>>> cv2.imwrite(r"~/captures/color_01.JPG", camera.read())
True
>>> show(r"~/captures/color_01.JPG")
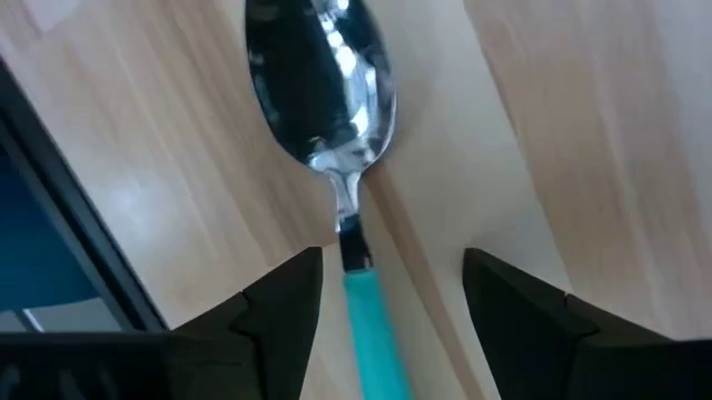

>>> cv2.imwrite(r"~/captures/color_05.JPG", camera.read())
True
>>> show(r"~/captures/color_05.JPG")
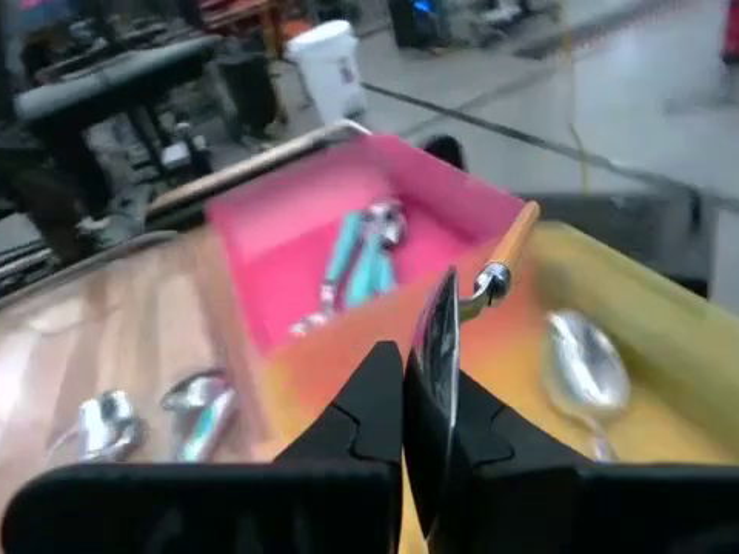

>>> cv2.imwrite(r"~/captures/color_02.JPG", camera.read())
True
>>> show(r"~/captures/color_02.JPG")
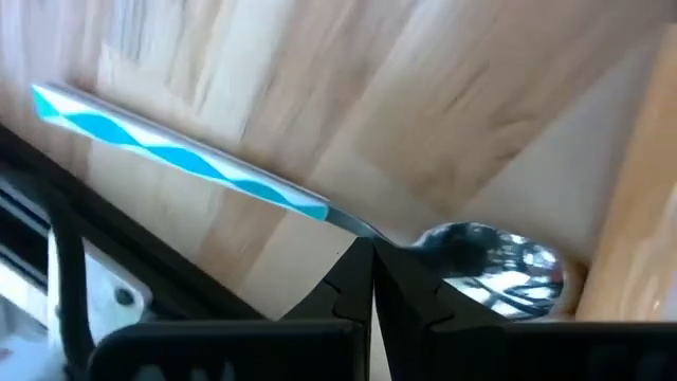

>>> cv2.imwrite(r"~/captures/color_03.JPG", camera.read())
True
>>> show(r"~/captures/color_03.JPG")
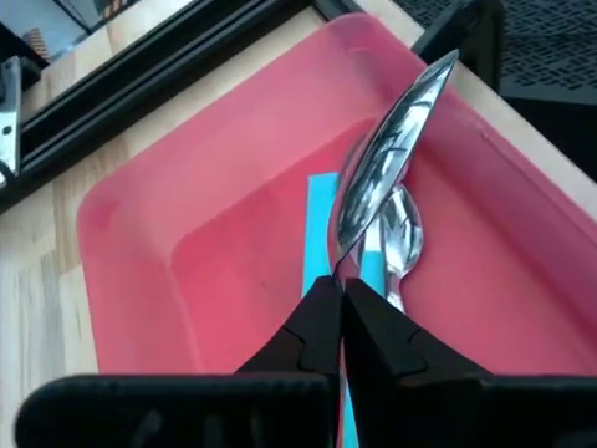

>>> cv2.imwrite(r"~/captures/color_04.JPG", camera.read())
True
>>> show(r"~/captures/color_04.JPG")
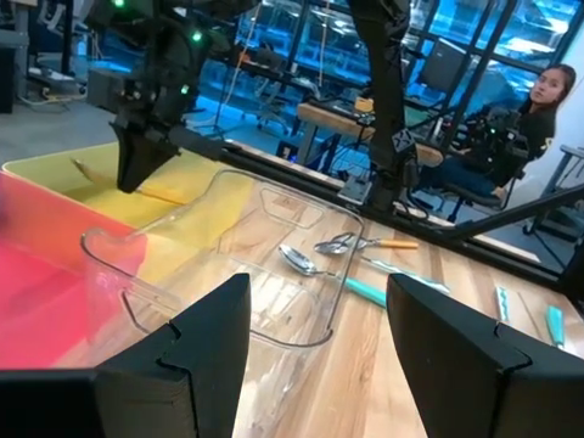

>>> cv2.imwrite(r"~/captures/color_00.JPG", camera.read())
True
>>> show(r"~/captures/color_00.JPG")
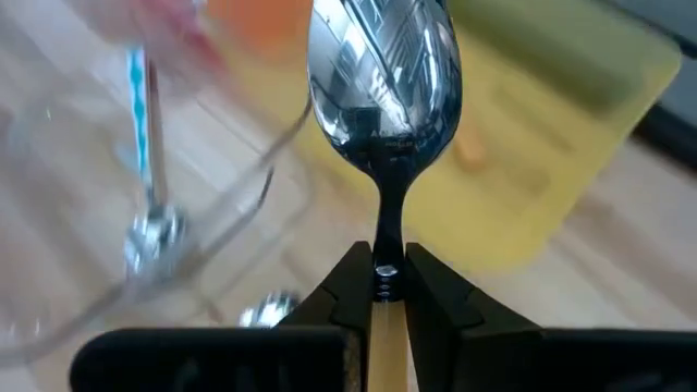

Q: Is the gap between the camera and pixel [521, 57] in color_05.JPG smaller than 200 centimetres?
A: No
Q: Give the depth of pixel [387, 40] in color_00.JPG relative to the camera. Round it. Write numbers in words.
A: Ten centimetres
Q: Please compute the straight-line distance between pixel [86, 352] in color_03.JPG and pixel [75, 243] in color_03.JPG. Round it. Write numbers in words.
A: Nine centimetres
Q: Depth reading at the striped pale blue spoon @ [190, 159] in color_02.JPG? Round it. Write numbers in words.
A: Eleven centimetres
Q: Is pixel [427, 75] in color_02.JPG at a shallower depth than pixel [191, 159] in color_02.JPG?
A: Yes
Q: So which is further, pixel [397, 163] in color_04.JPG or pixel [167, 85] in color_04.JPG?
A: Pixel [397, 163] in color_04.JPG
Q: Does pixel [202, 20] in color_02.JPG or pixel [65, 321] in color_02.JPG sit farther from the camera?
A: Pixel [65, 321] in color_02.JPG
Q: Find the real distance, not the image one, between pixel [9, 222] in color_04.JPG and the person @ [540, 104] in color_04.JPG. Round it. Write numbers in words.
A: Two hundred forty-one centimetres
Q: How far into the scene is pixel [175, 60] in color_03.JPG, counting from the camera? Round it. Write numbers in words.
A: Thirty-three centimetres
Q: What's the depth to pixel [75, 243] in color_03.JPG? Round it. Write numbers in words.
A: Thirty-one centimetres
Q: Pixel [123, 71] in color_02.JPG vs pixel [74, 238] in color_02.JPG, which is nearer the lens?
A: Pixel [123, 71] in color_02.JPG
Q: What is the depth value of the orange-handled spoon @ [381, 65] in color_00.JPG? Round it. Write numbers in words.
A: Ten centimetres
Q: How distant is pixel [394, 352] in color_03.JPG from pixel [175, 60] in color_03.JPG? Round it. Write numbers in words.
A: Thirty-three centimetres
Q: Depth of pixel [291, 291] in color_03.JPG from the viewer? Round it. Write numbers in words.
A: Twenty-two centimetres
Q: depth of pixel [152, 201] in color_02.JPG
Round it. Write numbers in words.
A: Fourteen centimetres
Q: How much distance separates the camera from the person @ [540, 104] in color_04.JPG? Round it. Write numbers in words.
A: Two hundred eight centimetres
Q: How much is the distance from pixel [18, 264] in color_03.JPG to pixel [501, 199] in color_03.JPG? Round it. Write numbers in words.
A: Thirty-six centimetres
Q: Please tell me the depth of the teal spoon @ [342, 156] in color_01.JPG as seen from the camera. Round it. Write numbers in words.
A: Ten centimetres
